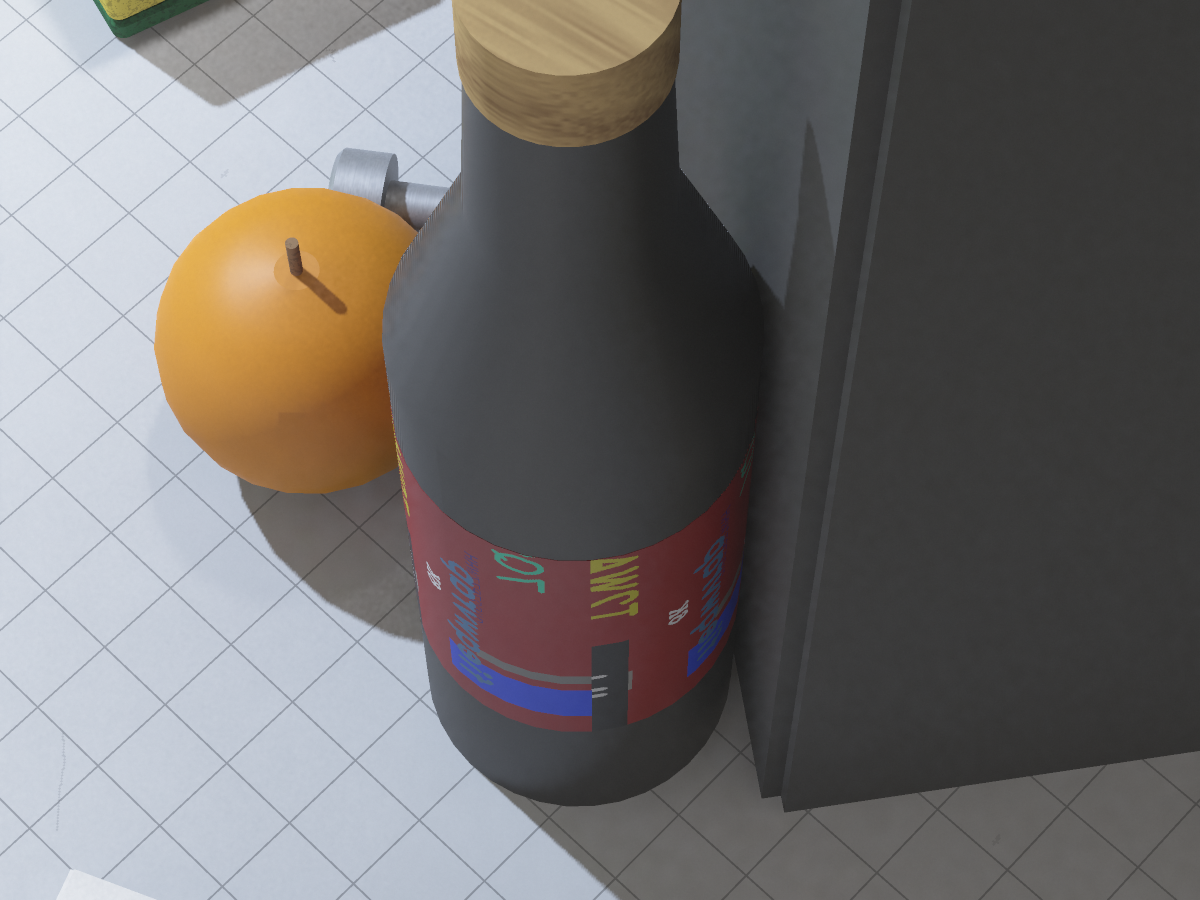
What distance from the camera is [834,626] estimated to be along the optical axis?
1.648ft

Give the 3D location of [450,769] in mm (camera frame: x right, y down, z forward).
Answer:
(-29, 62, 587)

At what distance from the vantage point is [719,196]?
51.6cm

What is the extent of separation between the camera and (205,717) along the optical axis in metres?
0.592

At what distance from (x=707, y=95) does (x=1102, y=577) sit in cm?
10.5

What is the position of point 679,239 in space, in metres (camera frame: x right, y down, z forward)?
(0.012, -0.031, 0.438)

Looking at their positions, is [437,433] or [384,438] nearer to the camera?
[437,433]

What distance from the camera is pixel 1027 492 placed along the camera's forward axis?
46.6 cm

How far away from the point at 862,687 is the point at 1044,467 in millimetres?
84

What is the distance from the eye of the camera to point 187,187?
0.646 m

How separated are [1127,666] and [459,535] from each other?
0.431ft

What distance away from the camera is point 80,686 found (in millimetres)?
595

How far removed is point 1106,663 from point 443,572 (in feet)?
0.398

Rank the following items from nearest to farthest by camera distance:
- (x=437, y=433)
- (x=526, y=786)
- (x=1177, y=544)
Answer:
1. (x=437, y=433)
2. (x=1177, y=544)
3. (x=526, y=786)

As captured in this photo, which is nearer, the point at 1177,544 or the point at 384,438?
the point at 1177,544

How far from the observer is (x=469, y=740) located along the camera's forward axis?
575mm

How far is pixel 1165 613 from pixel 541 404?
13.4 cm

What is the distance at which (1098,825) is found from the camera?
58.2 centimetres

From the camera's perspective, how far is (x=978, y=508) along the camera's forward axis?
0.469m

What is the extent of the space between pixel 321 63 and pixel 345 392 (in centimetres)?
11.6

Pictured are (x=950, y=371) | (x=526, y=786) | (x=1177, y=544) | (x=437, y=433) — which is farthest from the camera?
(x=526, y=786)

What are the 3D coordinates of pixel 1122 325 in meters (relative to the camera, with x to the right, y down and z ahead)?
(0.073, -0.017, 0.421)

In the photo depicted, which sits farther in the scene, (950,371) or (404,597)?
(404,597)
